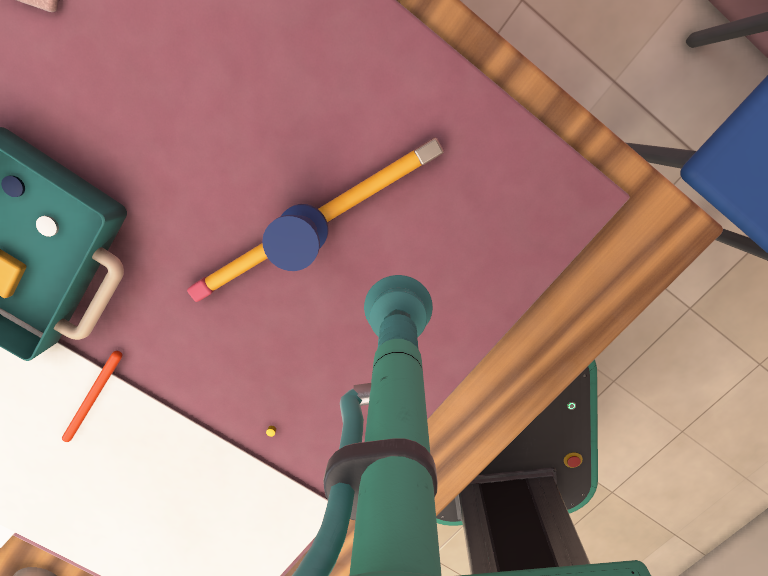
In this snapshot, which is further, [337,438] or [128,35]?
[337,438]

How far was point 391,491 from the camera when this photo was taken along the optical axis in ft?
0.338

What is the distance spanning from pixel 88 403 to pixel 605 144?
713 millimetres

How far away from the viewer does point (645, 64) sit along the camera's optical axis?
3.816 ft

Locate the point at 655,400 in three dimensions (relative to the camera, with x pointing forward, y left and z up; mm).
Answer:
(1476, -834, -346)

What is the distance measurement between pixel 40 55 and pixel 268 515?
2.088 ft

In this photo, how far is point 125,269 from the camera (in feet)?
1.912

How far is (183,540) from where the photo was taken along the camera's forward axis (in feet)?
2.358

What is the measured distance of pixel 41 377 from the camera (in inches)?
24.78

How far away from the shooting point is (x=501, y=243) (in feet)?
1.833

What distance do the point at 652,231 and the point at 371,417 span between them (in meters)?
0.536

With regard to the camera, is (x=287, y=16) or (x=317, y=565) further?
(x=287, y=16)

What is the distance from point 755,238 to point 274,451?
88.5cm

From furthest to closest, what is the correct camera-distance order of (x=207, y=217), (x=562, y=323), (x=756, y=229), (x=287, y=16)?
(x=756, y=229), (x=562, y=323), (x=207, y=217), (x=287, y=16)

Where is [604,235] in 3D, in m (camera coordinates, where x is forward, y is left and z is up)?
(0.560, -0.257, 0.061)

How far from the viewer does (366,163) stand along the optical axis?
53.2 cm

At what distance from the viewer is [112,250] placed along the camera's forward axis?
0.575m

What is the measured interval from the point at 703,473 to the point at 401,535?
1883mm

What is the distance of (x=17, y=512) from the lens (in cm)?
70.9

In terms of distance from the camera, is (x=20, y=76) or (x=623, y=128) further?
(x=623, y=128)

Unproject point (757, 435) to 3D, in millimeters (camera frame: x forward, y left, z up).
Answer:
(1508, -1173, -463)

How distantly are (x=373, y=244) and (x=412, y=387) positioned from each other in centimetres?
42.6

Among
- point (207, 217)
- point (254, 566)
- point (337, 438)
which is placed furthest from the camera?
point (254, 566)
